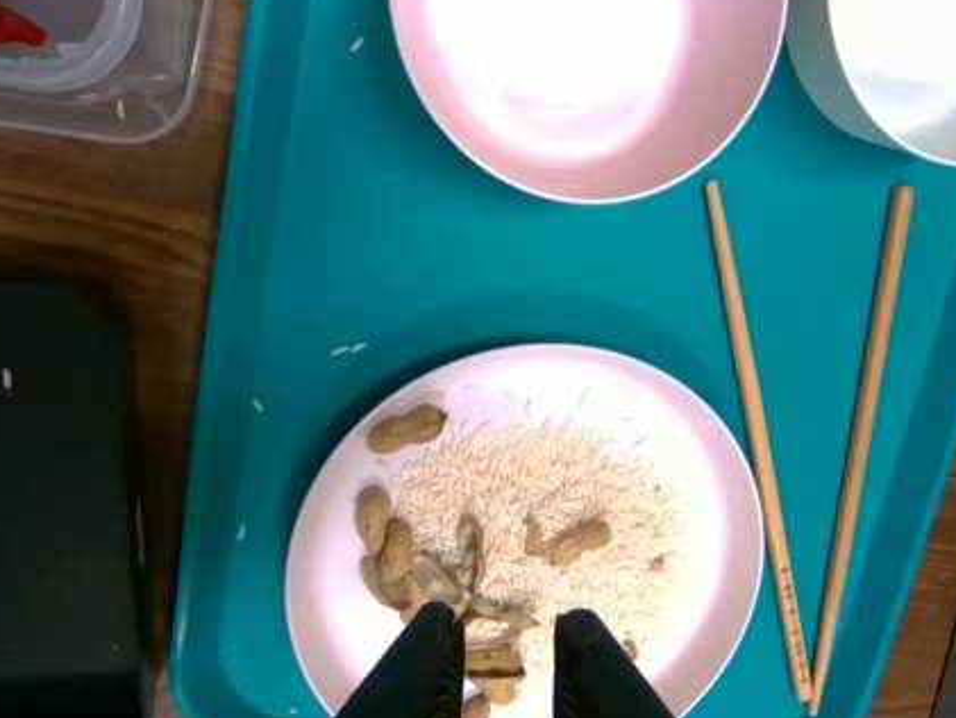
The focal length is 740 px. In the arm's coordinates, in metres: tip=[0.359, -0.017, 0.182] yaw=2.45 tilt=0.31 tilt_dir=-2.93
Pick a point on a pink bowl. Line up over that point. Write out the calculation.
Pink bowl: pixel (591, 69)
Where the gripper would land: (409, 365)
Offset right in the image ~ 0.063 m
Offset up in the image ~ 0.104 m
Image right, in the arm's axes = (cos(yaw), sin(yaw)) = (cos(2.45), sin(2.45)) = (-0.770, 0.638)
Image up, in the arm's axes = (-sin(yaw), cos(yaw)) = (-0.638, -0.770)
Move = offset right * image right + offset up * image up = 0.063 * (-0.770, 0.638) + 0.104 * (-0.638, -0.770) = (-0.115, -0.040) m
New position = tip + move = (0.359, -0.017) + (-0.115, -0.040) = (0.244, -0.057) m
Length of the move = sqrt((-0.115)**2 + (-0.040)**2) = 0.122 m
Lined up already (within 0.02 m)? 0.122 >= 0.02, so no
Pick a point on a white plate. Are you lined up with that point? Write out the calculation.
White plate: pixel (525, 385)
Where the gripper would land: (409, 365)
Offset right in the image ~ 0.042 m
Offset up in the image ~ -0.008 m
Image right, in the arm's axes = (cos(yaw), sin(yaw)) = (cos(2.45), sin(2.45)) = (-0.770, 0.638)
Image up, in the arm's axes = (-sin(yaw), cos(yaw)) = (-0.638, -0.770)
Move = offset right * image right + offset up * image up = 0.042 * (-0.770, 0.638) + (-0.008) * (-0.638, -0.770) = (-0.027, 0.033) m
New position = tip + move = (0.359, -0.017) + (-0.027, 0.033) = (0.332, 0.016) m
Length of the move = sqrt((-0.027)**2 + 0.033**2) = 0.043 m
Lined up (within 0.02 m)? 0.043 >= 0.02, so no
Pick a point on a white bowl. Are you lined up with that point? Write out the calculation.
White bowl: pixel (954, 60)
Where the gripper would land: (409, 365)
Offset right in the image ~ 0.210 m
Offset up in the image ~ 0.115 m
Image right, in the arm's axes = (cos(yaw), sin(yaw)) = (cos(2.45), sin(2.45)) = (-0.770, 0.638)
Image up, in the arm's axes = (-sin(yaw), cos(yaw)) = (-0.638, -0.770)
Move = offset right * image right + offset up * image up = 0.210 * (-0.770, 0.638) + 0.115 * (-0.638, -0.770) = (-0.235, 0.045) m
New position = tip + move = (0.359, -0.017) + (-0.235, 0.045) = (0.124, 0.028) m
Length of the move = sqrt((-0.235)**2 + 0.045**2) = 0.239 m
Lined up (within 0.02 m)? 0.239 >= 0.02, so no
